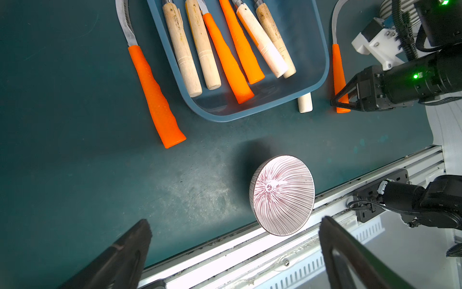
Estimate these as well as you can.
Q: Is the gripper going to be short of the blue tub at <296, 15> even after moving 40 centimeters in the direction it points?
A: No.
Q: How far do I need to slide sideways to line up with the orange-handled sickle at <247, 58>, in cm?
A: My estimate is 3.2 centimeters to the right.
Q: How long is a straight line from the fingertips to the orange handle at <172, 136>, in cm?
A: That's about 16.9 centimeters.
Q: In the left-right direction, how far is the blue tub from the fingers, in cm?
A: Should be 11.4 centimeters to the right.
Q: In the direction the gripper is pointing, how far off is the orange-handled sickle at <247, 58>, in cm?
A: 23.8 centimeters ahead.
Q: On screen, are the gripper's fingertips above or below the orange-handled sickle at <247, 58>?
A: The gripper's fingertips appear below the orange-handled sickle at <247, 58> in the picture.
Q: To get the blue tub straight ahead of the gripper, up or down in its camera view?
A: Shift up, then it points at the blue tub.
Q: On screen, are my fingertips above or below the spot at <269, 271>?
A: The fingertips appear above the spot at <269, 271> in the picture.
